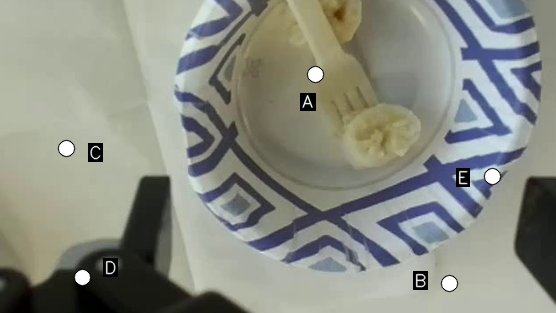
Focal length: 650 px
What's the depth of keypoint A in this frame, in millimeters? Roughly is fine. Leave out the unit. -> 288
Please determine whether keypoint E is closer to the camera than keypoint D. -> no
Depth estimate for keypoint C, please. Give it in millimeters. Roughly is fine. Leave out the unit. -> 283
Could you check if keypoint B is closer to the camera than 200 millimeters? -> no
